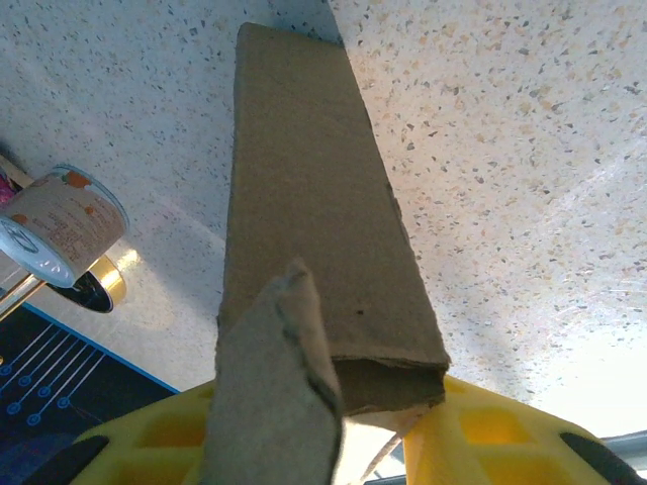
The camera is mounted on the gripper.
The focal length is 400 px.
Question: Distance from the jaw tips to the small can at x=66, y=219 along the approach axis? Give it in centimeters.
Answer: 19.3

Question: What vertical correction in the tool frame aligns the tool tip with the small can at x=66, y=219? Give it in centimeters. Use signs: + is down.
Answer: 3.5

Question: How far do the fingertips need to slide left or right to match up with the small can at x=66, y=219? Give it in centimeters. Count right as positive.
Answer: -18.9

